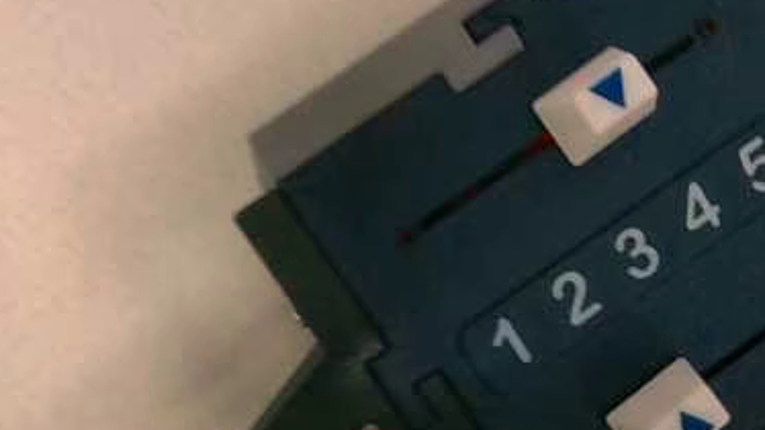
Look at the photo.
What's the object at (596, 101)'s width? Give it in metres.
0.02 m
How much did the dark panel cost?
I can't tell its price from the photo.
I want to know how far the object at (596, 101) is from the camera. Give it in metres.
0.15 m
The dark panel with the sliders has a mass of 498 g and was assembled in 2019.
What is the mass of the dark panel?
498 g
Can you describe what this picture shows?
It shows a close-up of part of a dark panel on a pale surface, with white slider knobs marked with blue triangles and a row of printed white numbers.
